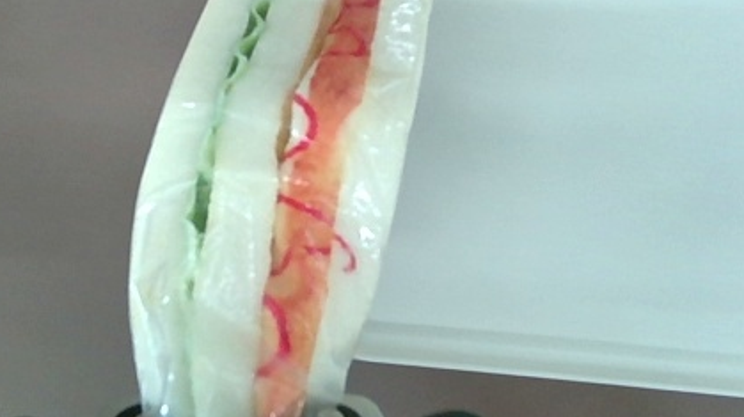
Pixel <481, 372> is 0.000 meters above the work surface.
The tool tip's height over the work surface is 0.172 meters.
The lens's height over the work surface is 0.303 meters.
